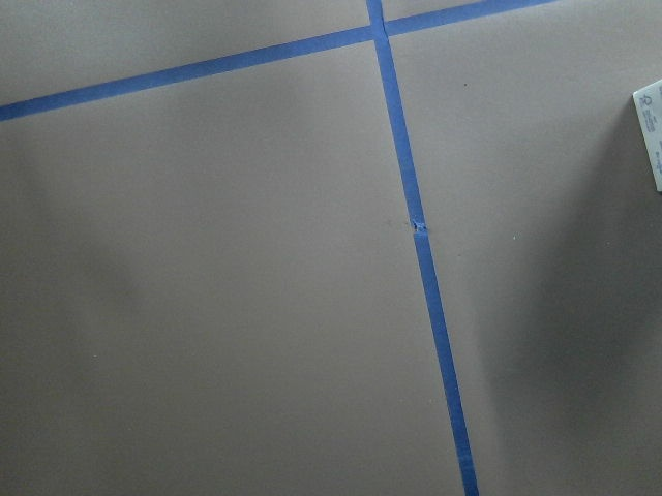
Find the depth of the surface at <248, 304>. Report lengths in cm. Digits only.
32.7
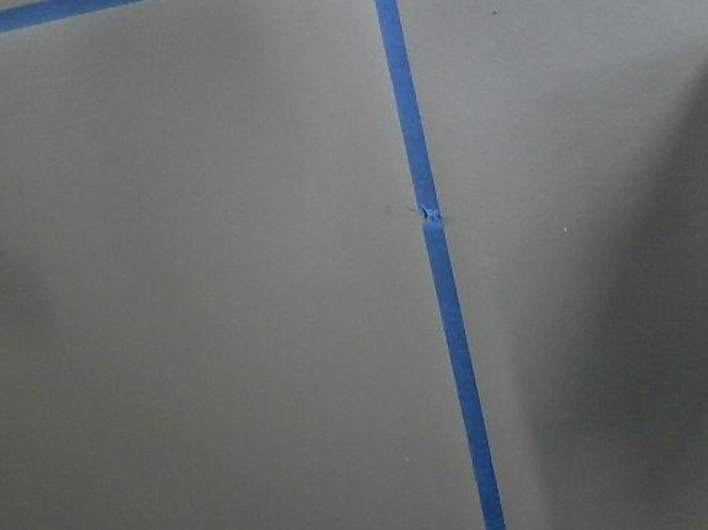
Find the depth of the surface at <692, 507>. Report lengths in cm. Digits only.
34.2
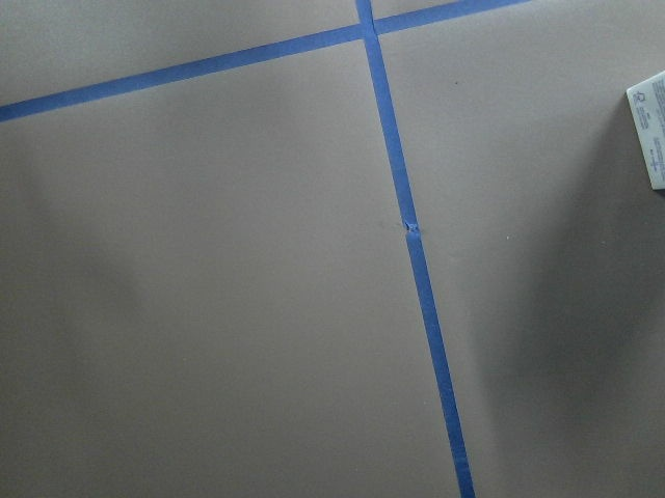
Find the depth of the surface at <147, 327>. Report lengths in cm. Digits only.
32.5
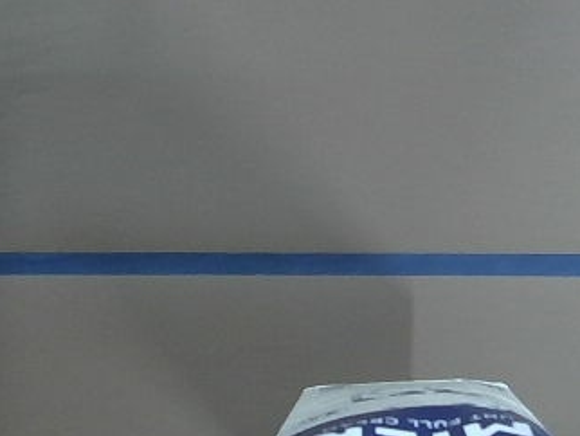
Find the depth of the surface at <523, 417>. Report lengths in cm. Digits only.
22.7
